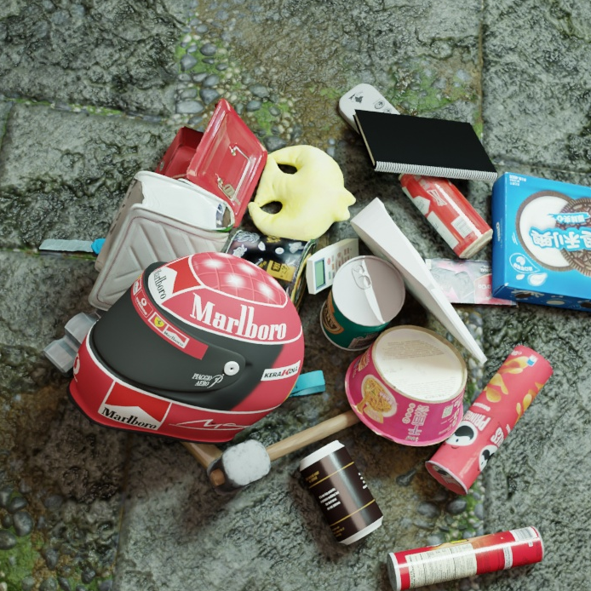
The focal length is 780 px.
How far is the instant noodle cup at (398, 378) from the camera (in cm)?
109.7
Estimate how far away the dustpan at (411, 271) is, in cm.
110.5
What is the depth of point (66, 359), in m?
1.056
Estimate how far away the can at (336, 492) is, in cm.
107.5
